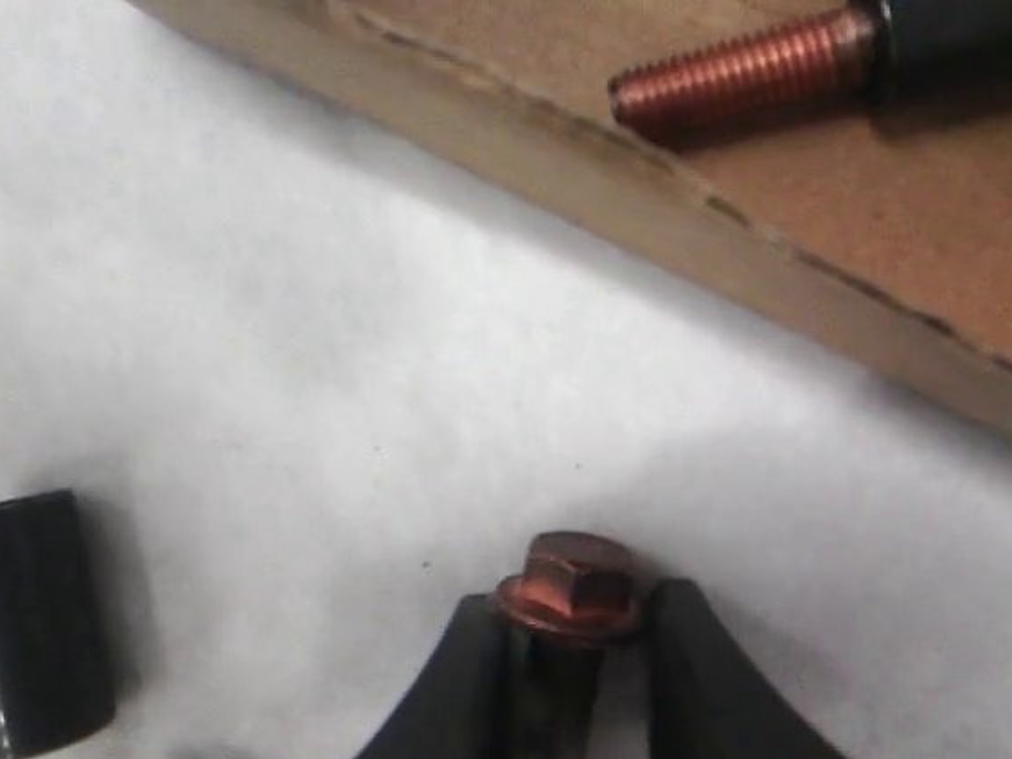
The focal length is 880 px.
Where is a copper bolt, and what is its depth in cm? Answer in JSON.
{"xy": [813, 58], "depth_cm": 10.2}
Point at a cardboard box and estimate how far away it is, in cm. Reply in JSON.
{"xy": [953, 247], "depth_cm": 11.1}
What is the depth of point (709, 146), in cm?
11.3
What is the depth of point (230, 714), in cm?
12.9
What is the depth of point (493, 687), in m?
0.09
